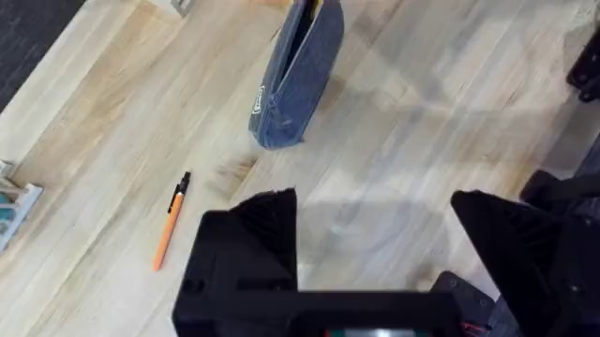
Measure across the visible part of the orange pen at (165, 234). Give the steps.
True size: about 14.4 cm
Edge pixels: (154, 269), (186, 172)
Apparent size = sqrt((186 - 154)^2 + (269 - 172)^2) = 102 px
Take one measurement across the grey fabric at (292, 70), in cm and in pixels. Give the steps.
True size: about 8.0 cm
Edge pixels: (269, 62), (325, 82)
Apparent size = sqrt((325 - 269)^2 + (82 - 62)^2) = 59 px
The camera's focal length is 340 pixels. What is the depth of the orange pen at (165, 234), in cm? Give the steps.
Depth = focal length * true size / apparent size = 340 * 14.4 / 102 = 48.0 cm
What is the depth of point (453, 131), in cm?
46.2
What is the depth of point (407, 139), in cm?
46.8
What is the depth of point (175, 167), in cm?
50.3
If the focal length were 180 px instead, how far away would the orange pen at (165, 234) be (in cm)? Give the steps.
Depth = focal length * true size / apparent size = 180 * 14.4 / 102 = 25.4 cm
